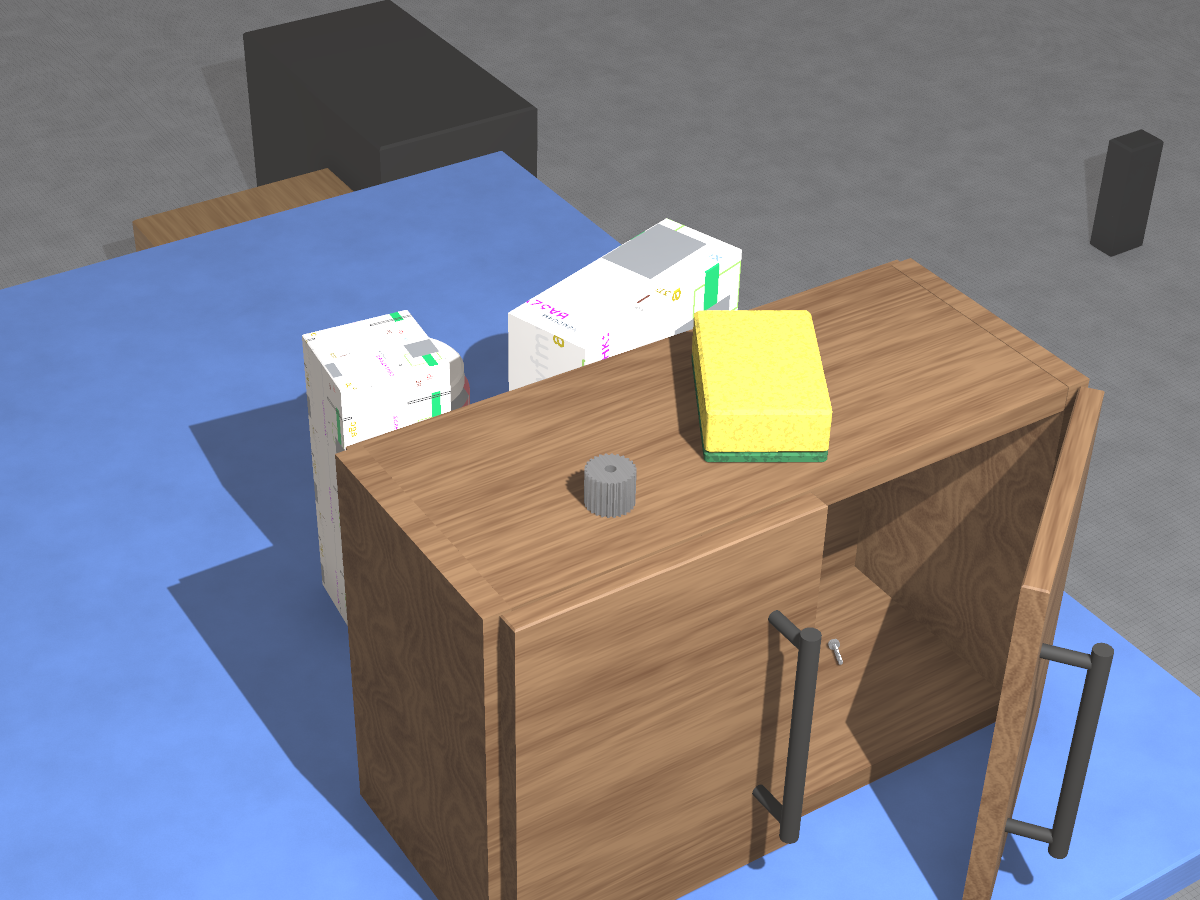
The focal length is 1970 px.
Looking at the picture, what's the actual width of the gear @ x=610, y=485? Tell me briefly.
I'd say 0.026 metres.

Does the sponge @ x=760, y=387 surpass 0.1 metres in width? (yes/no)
No

